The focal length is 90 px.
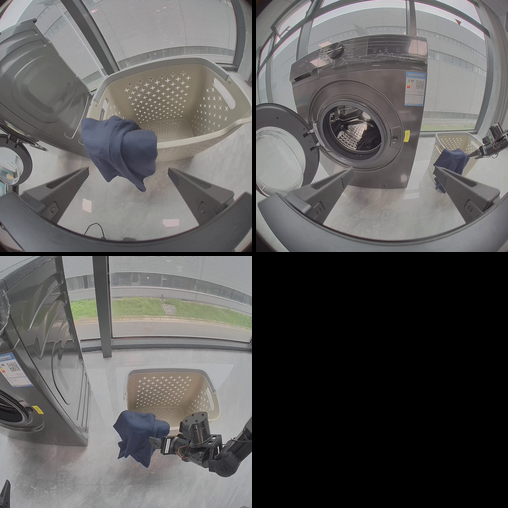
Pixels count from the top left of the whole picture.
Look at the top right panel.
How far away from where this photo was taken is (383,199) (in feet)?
1.55

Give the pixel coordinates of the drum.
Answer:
(354, 131)

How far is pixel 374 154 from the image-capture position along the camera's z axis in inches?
16.50

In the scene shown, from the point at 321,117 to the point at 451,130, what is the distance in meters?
1.65

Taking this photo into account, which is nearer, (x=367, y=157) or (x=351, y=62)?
(x=351, y=62)

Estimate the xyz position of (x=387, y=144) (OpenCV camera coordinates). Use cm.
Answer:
(2.4, 7.9, 35.6)

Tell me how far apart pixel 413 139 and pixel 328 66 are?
41.1cm

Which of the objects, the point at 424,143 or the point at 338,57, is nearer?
the point at 338,57

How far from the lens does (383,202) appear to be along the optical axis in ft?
1.49

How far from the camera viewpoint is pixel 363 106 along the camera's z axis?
294mm

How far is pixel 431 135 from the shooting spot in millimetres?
1114

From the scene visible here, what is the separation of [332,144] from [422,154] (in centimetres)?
83.7

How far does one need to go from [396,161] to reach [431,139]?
3.028 feet

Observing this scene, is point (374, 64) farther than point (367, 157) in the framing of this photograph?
No

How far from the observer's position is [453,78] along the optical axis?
0.81 metres

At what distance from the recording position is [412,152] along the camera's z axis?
35.8cm

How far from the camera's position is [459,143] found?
0.57 m

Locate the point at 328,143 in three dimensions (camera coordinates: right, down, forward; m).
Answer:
(-0.274, 0.089, 0.397)
